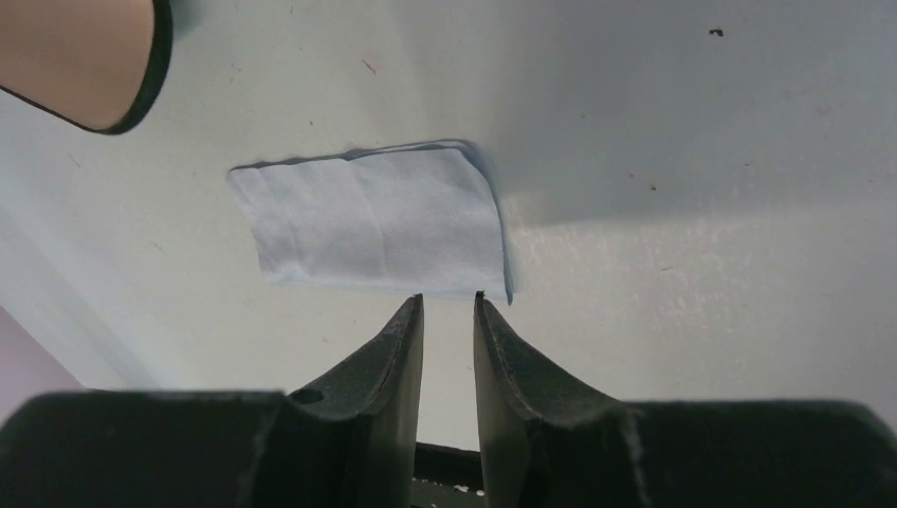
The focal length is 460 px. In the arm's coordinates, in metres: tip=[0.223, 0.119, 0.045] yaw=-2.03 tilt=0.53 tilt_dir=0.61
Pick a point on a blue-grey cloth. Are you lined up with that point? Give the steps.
Blue-grey cloth: at (371, 219)
Going straight down, the gripper lands at: (487, 252)
Gap right in the image ≈ -0.054 m
Gap up in the image ≈ -0.002 m
Image right, in the arm's axes = (cos(yaw), sin(yaw)) = (cos(-2.03), sin(-2.03)) = (-0.443, -0.896)
Image up, in the arm's axes = (-sin(yaw), cos(yaw)) = (0.896, -0.443)
Move = gap right × image right + gap up × image up = -0.054 × (-0.443, -0.896) + (-0.002) × (0.896, -0.443) = (0.022, 0.049) m
Goal = tip + move = (0.223, 0.119) + (0.022, 0.049) = (0.245, 0.168) m
Length of the move = √(0.022² + 0.049²) = 0.054 m
Lined up (within 0.02 m)? 0.054 ≥ 0.02, so no
